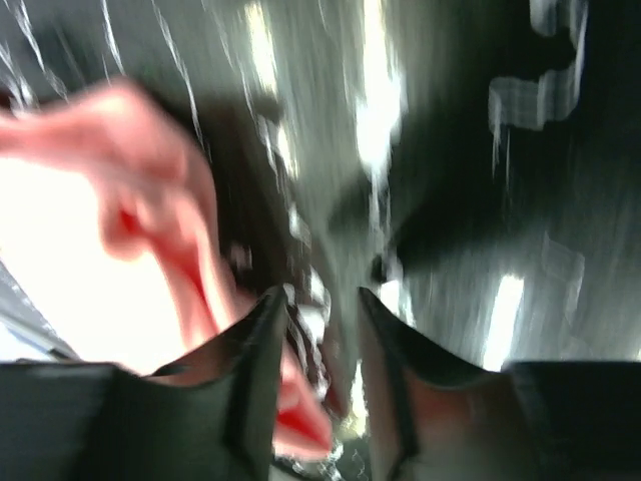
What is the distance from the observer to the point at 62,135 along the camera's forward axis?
6.37 inches

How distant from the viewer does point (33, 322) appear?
55.4 centimetres

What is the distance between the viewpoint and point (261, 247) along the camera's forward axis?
17.0 cm

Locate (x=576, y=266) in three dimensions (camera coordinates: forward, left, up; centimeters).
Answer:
(10.6, -6.9, -0.6)

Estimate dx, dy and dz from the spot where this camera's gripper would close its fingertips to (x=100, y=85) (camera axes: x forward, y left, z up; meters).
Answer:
(0.003, 0.086, 0.082)

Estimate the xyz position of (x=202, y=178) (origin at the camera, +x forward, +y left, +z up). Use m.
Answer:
(0.148, 0.046, 0.025)

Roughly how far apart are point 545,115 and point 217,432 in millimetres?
92

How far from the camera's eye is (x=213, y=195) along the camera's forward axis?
6.08 inches

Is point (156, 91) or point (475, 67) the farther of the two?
point (156, 91)

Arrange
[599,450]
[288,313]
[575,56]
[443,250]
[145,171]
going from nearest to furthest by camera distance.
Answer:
[599,450]
[575,56]
[443,250]
[145,171]
[288,313]

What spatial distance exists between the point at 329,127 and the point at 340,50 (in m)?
0.02

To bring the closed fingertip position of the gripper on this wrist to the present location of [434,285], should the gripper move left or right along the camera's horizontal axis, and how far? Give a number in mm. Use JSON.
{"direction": "right", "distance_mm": 40}

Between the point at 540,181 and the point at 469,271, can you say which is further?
the point at 469,271

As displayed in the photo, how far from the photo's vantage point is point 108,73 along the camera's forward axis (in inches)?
5.73

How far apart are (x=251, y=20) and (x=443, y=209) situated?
0.07 meters

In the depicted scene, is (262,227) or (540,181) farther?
(262,227)

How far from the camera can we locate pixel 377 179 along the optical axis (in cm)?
11.9

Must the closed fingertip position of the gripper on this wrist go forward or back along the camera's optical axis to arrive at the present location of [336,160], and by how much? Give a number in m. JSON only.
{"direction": "back", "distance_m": 0.027}

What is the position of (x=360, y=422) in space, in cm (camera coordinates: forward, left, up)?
(24.0, -2.2, -10.9)

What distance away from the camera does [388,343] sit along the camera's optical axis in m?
0.09

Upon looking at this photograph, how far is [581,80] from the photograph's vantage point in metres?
0.08

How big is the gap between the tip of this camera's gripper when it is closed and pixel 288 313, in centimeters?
5.2

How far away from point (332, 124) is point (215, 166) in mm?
57

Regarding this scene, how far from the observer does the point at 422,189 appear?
114 mm

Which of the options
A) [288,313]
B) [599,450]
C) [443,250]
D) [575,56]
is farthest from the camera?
[288,313]

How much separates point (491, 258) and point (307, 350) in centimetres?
12.2

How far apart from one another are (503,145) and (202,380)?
84 mm
